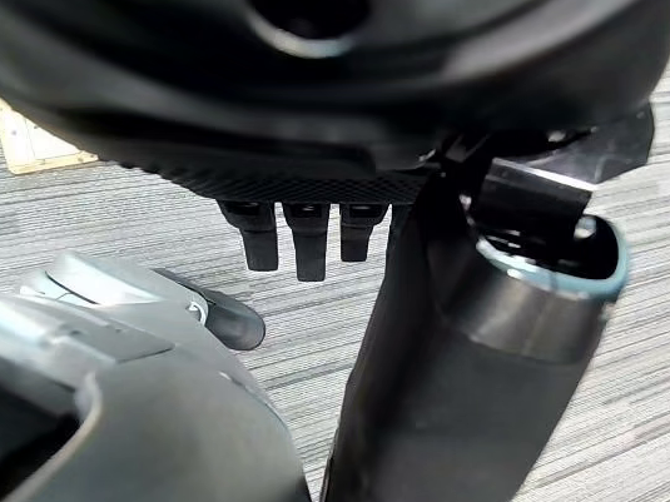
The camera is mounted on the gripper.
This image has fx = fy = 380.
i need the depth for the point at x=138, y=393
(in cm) The point at x=138, y=393 sits about 11.9 centimeters away.
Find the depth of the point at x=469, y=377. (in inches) 2.7 inches, roughly.
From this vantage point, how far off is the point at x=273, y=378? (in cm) It's 56.4 centimeters away.
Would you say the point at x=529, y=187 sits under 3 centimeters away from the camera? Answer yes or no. no
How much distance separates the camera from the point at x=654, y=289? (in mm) 737 millimeters, roughly.
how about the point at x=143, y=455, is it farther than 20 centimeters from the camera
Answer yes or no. no
